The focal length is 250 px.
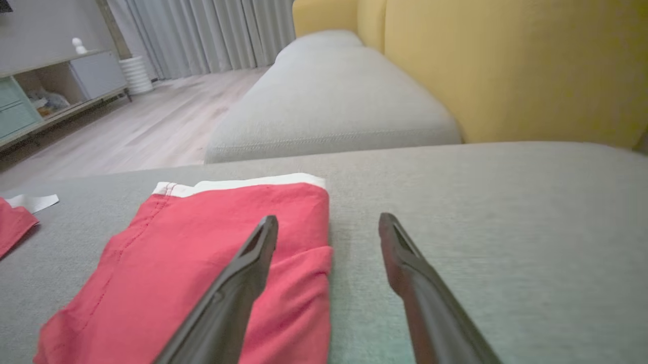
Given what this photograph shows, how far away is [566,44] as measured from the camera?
343 mm

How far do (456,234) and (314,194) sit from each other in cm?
11.6

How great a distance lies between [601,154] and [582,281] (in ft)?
0.817

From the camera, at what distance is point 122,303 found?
0.458ft

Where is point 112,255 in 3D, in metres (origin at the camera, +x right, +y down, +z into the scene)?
(-0.149, 0.037, 0.172)

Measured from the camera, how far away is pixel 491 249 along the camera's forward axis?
0.183 metres

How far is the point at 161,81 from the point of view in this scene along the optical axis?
323.1cm

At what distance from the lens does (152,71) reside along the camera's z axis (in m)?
3.219

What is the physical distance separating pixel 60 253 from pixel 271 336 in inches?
9.78

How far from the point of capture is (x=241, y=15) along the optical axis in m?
2.912

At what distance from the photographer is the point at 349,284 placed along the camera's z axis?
170 mm

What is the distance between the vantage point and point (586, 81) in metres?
0.366

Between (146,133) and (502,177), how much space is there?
6.615 ft

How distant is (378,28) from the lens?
4.280 feet

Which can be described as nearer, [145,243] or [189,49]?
[145,243]

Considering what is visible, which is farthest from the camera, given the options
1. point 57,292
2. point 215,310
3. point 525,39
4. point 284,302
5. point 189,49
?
point 189,49

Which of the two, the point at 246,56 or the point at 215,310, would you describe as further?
the point at 246,56

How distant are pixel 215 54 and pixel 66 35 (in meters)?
1.469

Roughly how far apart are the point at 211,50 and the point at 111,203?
3.623 meters

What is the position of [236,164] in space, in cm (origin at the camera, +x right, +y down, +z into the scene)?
(-12.4, -5.4, 35.3)

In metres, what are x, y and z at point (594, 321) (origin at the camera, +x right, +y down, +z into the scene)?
(0.158, 0.070, 0.137)

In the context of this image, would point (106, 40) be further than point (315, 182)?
Yes

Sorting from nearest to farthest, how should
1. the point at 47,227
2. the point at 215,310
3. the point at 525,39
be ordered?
1. the point at 215,310
2. the point at 47,227
3. the point at 525,39
